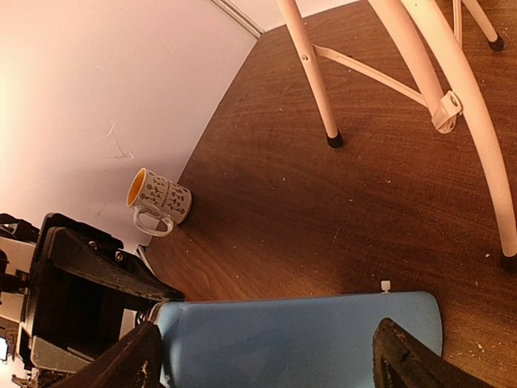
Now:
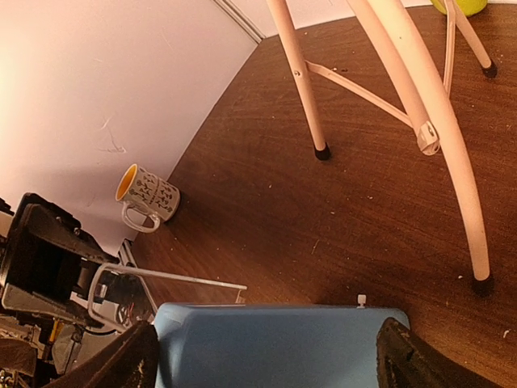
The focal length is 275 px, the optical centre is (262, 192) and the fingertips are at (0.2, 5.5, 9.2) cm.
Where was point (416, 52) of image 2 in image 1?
[433, 18]
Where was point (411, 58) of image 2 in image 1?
[428, 24]
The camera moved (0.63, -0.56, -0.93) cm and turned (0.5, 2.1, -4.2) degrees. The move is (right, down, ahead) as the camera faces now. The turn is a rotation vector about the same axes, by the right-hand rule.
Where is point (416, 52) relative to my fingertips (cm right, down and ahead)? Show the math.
Match in image 1: (433, 18)
Lens distortion: too large to triangulate
Depth by eye ≈ 9.4 cm
Right of the camera ≈ 6.5 cm
Down from the camera ≈ -5.9 cm
From the fingertips = (right, down, depth) − fingertips = (6.5, -5.9, 9.4) − (0.2, 5.5, 9.2) = (6.3, -11.4, 0.2) cm
Would the fingertips close on that exact spot? no
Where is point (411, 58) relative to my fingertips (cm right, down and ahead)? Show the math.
Match in image 1: (428, 24)
Lens distortion: too large to triangulate
Depth by eye ≈ 9.7 cm
Right of the camera ≈ 6.4 cm
Down from the camera ≈ -5.8 cm
From the fingertips = (right, down, depth) − fingertips = (6.4, -5.8, 9.7) − (0.2, 5.5, 9.2) = (6.2, -11.3, 0.5) cm
Would the fingertips close on that exact spot? no
